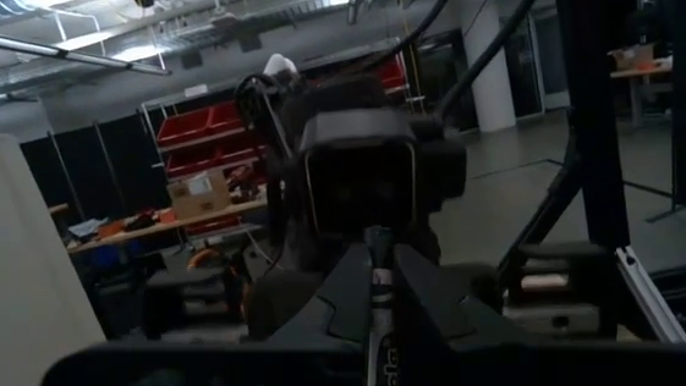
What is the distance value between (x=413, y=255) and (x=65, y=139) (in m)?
4.739

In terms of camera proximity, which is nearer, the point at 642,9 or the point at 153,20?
the point at 153,20

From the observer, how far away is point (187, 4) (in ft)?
13.655

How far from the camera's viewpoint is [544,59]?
195.38 inches

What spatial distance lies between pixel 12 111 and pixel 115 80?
1182 millimetres

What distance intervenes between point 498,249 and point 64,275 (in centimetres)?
278.6

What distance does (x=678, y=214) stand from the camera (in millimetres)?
2737

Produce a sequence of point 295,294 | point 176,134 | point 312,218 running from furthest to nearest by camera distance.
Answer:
1. point 176,134
2. point 312,218
3. point 295,294

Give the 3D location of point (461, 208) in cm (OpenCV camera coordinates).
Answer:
(112.9, 14.7, 376.5)

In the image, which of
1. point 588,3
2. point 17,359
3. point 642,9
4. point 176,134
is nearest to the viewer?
point 17,359

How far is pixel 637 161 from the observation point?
3.751m

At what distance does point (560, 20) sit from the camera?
17.66 inches

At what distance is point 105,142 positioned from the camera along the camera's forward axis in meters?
3.906

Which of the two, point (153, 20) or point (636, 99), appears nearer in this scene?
point (153, 20)

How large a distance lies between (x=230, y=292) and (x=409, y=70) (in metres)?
4.396

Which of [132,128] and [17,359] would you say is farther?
[132,128]

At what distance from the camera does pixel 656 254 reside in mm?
2332

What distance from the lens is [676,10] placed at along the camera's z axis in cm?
243.0

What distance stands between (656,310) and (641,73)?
514.7 centimetres

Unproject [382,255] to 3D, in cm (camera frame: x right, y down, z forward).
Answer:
(1.0, 1.6, 10.2)

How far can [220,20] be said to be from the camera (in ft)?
14.665

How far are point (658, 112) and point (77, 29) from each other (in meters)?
6.350

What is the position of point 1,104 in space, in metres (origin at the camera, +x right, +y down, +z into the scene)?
(-3.809, -0.988, 4.399)
